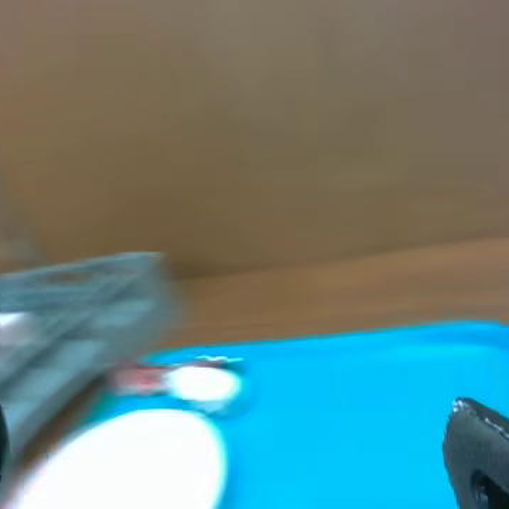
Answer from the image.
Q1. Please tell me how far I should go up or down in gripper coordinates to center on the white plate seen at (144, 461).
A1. 25.3 cm down

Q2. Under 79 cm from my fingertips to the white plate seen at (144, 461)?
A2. Yes

